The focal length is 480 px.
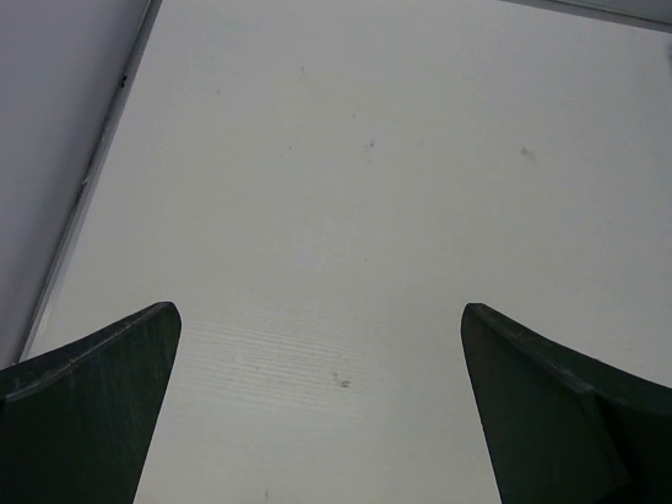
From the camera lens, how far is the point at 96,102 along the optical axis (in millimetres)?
543

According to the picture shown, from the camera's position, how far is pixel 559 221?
54.5cm

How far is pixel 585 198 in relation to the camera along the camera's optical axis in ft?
1.836

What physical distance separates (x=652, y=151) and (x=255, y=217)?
49.9cm

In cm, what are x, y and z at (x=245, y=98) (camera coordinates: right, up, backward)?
(-10.6, 18.1, -56.7)

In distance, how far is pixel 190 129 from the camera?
1.786ft

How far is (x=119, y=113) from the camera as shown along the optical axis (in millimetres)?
547

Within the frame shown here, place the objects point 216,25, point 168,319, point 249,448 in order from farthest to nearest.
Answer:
point 216,25
point 249,448
point 168,319

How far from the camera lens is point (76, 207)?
503 mm

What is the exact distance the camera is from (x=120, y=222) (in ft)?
1.625

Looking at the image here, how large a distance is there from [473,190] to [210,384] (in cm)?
35.2

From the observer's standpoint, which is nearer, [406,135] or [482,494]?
[482,494]

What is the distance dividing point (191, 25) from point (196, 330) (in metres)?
0.390

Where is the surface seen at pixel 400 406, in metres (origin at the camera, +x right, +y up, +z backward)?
(0.061, -0.146, -0.452)

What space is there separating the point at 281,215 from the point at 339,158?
9.7 centimetres

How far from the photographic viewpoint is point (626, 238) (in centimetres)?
54.4

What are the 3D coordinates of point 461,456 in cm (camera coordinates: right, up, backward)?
(11.7, -19.0, -44.0)

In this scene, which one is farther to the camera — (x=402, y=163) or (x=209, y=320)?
(x=402, y=163)

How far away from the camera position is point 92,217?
0.495 m

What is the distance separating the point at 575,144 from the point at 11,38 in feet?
1.964

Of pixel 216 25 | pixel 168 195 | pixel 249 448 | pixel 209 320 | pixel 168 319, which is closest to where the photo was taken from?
pixel 168 319

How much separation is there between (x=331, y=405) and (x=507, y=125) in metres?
0.394

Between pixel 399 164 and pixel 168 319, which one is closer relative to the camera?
pixel 168 319
